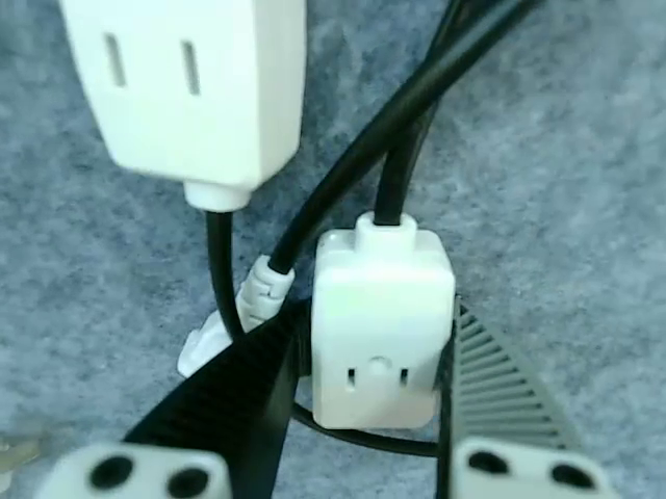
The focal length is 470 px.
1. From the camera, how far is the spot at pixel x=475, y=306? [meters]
0.11 meters
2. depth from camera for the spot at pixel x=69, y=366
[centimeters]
13 centimeters
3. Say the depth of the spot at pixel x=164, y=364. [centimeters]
13 centimeters
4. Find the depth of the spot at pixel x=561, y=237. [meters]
0.10 meters
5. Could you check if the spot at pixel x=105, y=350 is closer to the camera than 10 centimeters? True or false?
false
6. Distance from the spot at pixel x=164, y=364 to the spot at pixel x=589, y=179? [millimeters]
113 millimeters
